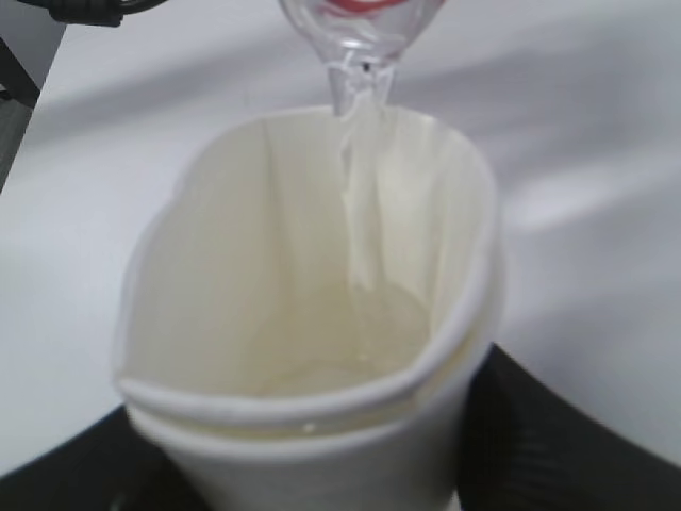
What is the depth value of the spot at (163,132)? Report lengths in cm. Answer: around 38.4 cm
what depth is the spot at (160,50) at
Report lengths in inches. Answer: around 19.3 in
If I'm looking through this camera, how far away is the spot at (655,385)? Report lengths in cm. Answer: around 18.5 cm
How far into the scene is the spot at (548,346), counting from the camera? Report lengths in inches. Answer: around 8.0 in
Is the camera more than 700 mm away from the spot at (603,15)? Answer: no
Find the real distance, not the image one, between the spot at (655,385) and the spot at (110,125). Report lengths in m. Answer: around 0.395 m
